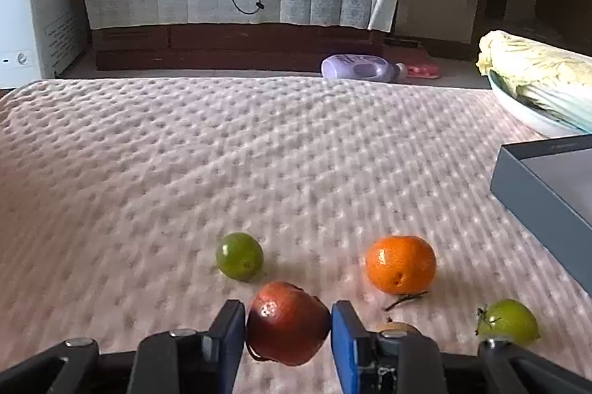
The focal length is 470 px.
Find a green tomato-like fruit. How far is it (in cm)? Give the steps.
Pixel: (239, 252)
Endpoints: (221, 239), (256, 273)
Size in pixels = sqrt((256 - 221)^2 + (273 - 239)^2) = 49 px
Physical size ≈ 2.8 cm
Distance from the camera = focal length * physical size / size in pixels = 470 * 2.8 / 49 = 26.9 cm
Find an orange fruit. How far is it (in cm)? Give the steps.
Pixel: (400, 265)
Endpoints: (364, 265), (436, 265)
Size in pixels = 436 - 364 = 72 px
Physical size ≈ 4.0 cm
Distance from the camera = focal length * physical size / size in pixels = 470 * 4.0 / 72 = 26.1 cm
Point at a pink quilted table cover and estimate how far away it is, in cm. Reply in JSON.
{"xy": [77, 212], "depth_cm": 31.3}
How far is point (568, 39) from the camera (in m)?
2.748
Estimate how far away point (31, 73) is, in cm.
153.6
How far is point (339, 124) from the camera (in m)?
0.443
